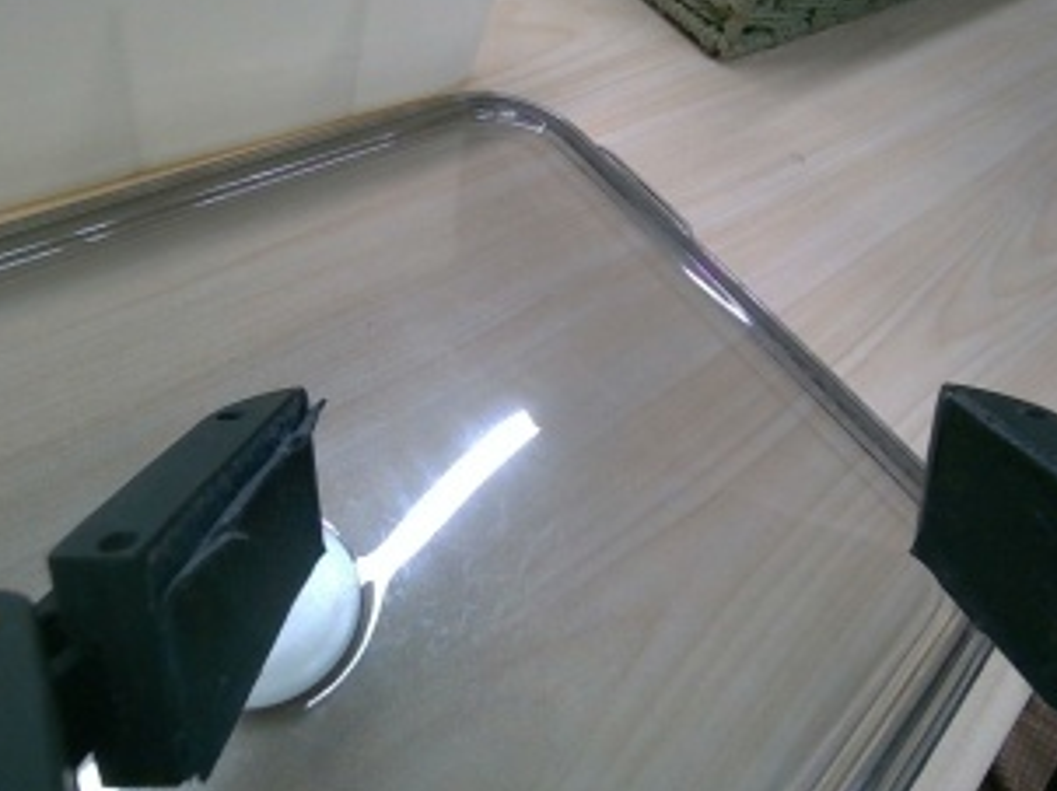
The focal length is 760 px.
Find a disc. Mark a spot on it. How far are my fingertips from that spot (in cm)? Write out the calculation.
Where the fingertips would meet: at (616, 422), depth ≈ 11.2 cm
Disc: at (309, 631), depth ≈ 13.0 cm
Forward = object depth − fingertip depth = 13.0 − 11.2 = 1.8 cm
Right of the fingertips ≈ -5.1 cm
Down from the fingertips ≈ 3.7 cm
Distance = √(forward² + right² + down²) = √(1.8² + (-5.1)² + 3.7²) = 6.6 cm
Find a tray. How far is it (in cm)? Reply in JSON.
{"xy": [785, 341], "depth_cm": 21.2}
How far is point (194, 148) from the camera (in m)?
0.184
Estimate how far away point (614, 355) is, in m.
0.195
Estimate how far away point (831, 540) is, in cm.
18.1
